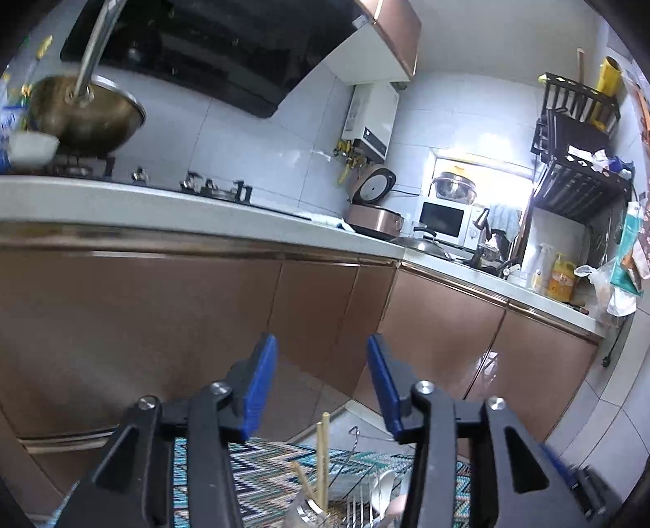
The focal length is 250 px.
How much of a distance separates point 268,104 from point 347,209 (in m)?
0.860

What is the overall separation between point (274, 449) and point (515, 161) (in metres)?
1.711

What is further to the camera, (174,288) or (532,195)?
(532,195)

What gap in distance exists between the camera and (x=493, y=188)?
1251 millimetres

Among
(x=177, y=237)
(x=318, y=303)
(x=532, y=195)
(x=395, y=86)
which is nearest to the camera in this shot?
(x=177, y=237)

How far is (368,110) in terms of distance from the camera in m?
1.201

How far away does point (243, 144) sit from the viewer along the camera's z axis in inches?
35.29

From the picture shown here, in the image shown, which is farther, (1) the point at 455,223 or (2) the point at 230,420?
(1) the point at 455,223

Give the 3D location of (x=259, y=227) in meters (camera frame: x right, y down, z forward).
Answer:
(-0.104, -0.059, 0.394)

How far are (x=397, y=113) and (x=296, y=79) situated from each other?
103.7 cm

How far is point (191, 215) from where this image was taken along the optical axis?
0.297 m

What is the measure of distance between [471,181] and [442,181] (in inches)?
7.25

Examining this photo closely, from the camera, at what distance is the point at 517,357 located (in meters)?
0.654

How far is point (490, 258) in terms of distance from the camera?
113.6cm

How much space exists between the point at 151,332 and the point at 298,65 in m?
0.941

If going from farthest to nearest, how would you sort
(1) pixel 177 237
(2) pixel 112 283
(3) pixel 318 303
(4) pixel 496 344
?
(4) pixel 496 344, (3) pixel 318 303, (1) pixel 177 237, (2) pixel 112 283

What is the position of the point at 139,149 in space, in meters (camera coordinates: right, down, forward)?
(-0.600, -0.381, 0.595)

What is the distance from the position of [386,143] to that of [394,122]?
0.278 m

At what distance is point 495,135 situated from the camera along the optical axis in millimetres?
1154

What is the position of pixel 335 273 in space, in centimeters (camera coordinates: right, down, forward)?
(2.7, 2.4, 62.5)

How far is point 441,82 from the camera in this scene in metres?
1.319

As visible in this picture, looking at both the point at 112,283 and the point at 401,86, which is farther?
the point at 401,86

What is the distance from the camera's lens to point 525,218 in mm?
1022
